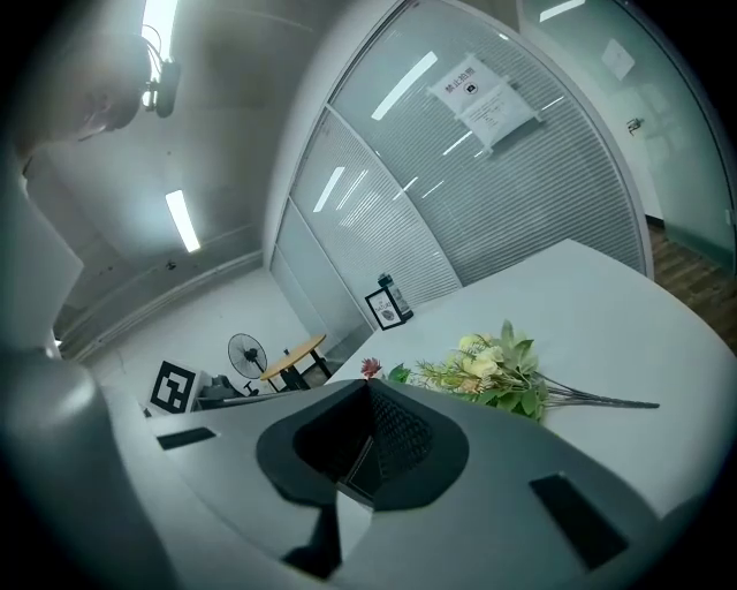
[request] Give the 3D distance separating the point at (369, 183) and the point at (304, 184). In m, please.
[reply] Best guess: 0.872 m.
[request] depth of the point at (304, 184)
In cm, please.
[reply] Maybe 156.5 cm.
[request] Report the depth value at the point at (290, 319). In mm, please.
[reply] Maybe 3496 mm.
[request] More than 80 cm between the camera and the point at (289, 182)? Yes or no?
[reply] Yes.
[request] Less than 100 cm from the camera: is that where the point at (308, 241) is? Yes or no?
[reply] No.
